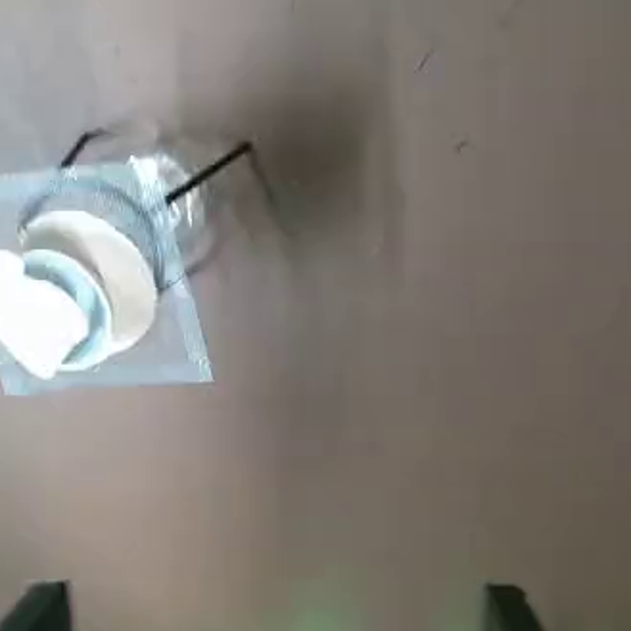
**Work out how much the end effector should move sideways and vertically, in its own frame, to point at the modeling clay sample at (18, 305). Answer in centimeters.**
15.5 centimeters left and 4.3 centimeters up

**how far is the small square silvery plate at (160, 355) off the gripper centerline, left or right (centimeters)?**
8.4 centimeters left

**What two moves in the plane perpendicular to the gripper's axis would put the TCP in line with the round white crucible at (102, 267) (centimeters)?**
10.7 centimeters left and 6.4 centimeters up

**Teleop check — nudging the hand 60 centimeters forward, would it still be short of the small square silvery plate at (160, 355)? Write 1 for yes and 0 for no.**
0

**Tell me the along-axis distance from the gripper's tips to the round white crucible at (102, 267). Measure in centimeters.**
23.5 centimeters

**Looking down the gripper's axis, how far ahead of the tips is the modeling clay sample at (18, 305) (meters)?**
0.244 meters

